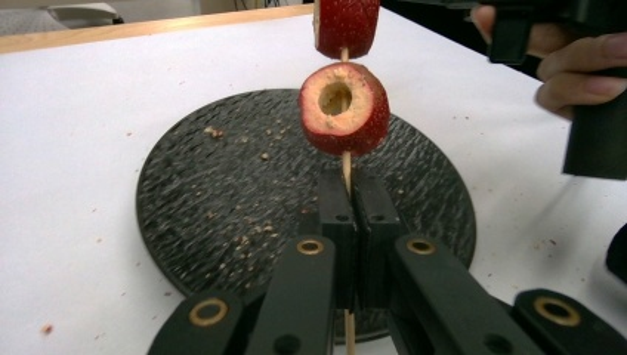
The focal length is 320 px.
Along the viewing direction, how far away is the point at column 413, row 312 in metres? -> 0.066 m
Which is nearer in depth, the lowest slice located at column 342, row 108 or the point at column 601, row 296? -> the lowest slice located at column 342, row 108
how far away is the point at column 479, row 144 from the camera in this shot
Report lengths in metres. -> 0.301 m
Quick one: depth of the point at column 52, row 231 in metres? -> 0.179 m
